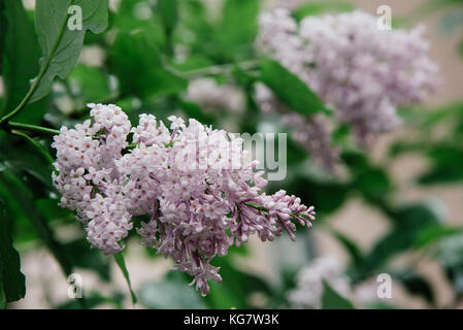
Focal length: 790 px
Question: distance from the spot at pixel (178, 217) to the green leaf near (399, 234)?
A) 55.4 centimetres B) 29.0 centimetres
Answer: B

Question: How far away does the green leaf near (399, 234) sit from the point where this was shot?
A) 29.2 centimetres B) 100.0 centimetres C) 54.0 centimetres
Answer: C

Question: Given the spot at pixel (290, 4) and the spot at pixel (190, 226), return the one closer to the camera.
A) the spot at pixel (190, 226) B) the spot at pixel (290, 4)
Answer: A

